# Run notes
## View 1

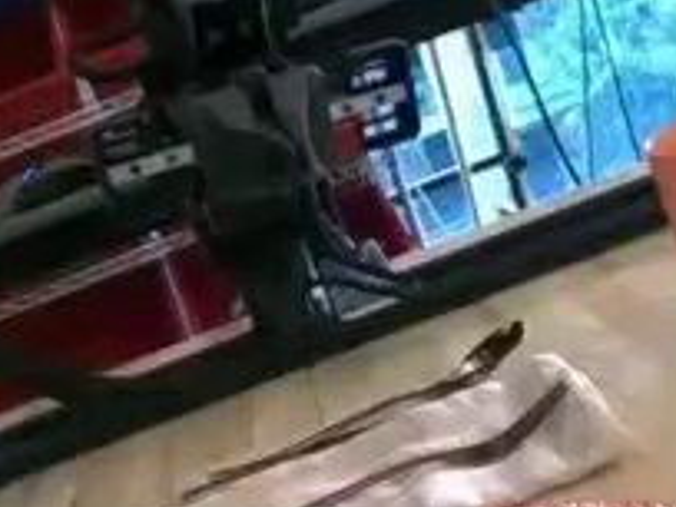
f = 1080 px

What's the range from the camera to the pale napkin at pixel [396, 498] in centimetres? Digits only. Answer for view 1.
51.3

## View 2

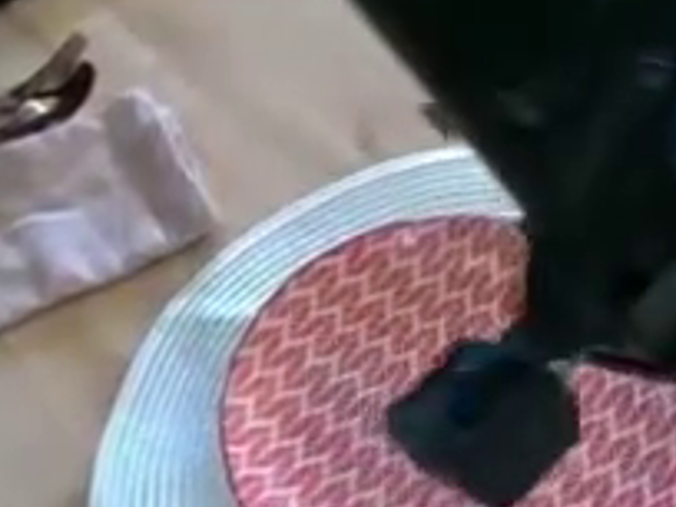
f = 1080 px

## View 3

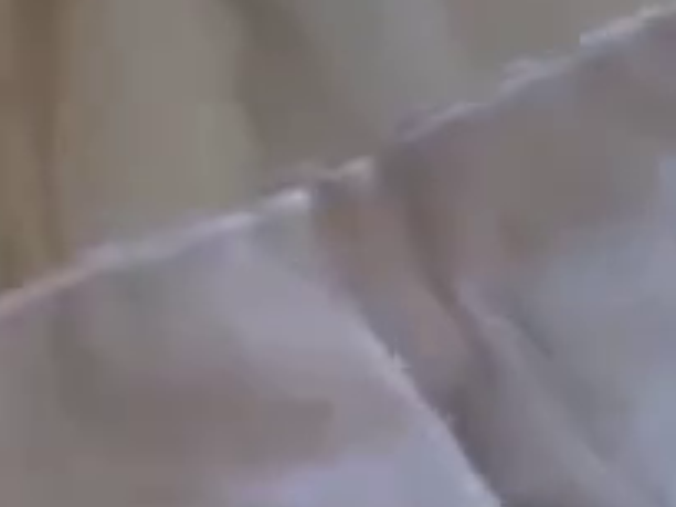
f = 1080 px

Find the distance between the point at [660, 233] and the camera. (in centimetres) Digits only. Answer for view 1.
74.6

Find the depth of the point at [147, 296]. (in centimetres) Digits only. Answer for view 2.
55.5

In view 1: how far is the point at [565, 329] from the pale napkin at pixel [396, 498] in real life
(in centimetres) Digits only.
18.3

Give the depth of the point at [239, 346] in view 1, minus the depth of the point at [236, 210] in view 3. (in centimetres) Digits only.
57.4

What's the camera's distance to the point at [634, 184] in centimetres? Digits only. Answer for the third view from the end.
81.2

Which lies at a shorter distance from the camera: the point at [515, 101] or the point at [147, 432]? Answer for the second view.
point at [515, 101]

